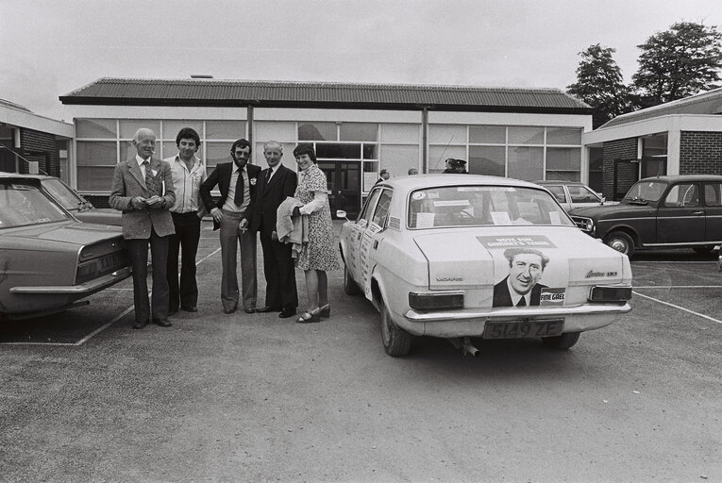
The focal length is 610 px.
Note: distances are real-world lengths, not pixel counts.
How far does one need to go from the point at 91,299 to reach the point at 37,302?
239cm

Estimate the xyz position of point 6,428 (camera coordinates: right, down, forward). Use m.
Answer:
(-2.12, 1.12, 3.66)

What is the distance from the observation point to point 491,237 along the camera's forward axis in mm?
4832

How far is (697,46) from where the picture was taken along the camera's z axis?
168 ft

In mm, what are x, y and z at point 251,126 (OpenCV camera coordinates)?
(-4284, -4488, 24000)

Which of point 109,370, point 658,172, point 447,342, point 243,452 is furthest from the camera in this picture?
point 658,172

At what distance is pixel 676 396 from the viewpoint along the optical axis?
441 centimetres

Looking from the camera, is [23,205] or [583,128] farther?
[583,128]

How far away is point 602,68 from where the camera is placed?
5159cm

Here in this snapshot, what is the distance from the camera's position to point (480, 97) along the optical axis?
25672mm

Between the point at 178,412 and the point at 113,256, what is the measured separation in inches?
104

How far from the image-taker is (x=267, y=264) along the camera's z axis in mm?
6875

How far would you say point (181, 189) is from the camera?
6.59 meters

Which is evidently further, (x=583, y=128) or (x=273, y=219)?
(x=583, y=128)

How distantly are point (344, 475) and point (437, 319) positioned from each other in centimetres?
148

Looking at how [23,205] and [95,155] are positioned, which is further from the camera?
[95,155]

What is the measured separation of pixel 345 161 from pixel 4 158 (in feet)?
38.7

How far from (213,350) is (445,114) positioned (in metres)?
20.6

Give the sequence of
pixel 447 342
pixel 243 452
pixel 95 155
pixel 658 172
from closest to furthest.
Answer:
pixel 243 452
pixel 447 342
pixel 658 172
pixel 95 155

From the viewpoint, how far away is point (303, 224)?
6.39 meters

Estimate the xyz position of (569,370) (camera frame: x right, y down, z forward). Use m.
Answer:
(1.70, 1.05, 5.00)

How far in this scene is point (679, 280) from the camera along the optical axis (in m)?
9.45

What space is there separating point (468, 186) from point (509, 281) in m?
1.38
